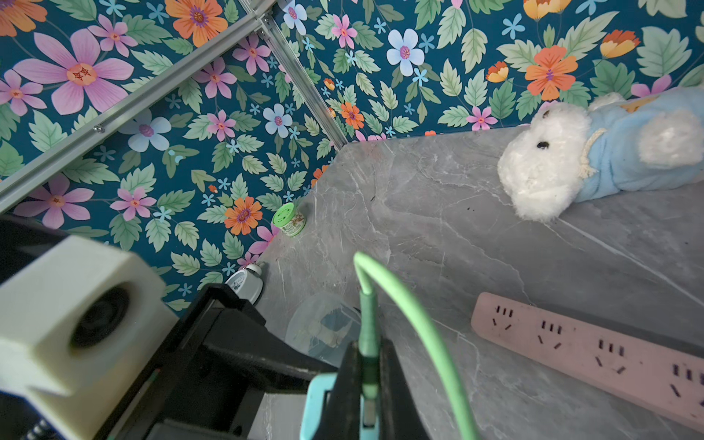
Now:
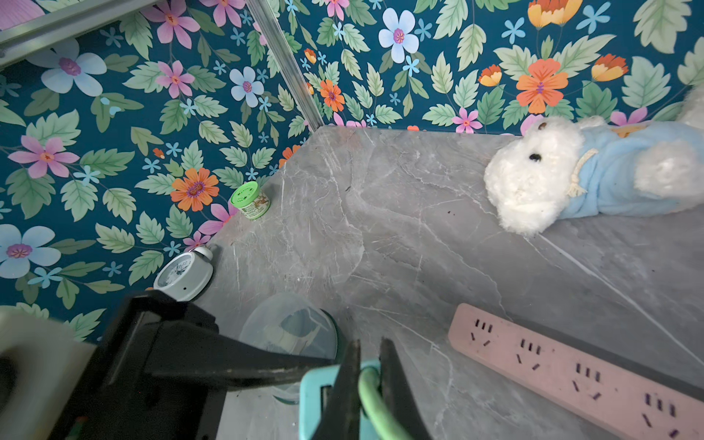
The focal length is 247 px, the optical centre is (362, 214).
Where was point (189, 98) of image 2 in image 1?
[233, 139]
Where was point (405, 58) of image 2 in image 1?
[413, 71]
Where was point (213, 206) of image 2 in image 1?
[259, 228]
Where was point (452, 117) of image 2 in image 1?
[466, 117]
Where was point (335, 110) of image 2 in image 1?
[356, 127]
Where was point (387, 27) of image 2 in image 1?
[393, 47]
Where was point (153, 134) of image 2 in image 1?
[208, 173]
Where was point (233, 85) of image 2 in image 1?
[267, 121]
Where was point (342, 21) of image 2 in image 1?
[353, 49]
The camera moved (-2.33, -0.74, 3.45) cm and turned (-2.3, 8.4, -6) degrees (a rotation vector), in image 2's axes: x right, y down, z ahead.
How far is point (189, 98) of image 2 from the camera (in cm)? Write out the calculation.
In image 1: (233, 139)
Lens distortion: small, but non-square pixels can throw off triangulation
Depth ≈ 54.5 cm
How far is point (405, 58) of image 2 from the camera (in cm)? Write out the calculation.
In image 1: (413, 71)
Lens distortion: small, but non-square pixels can throw off triangulation
Depth ≈ 49.2 cm
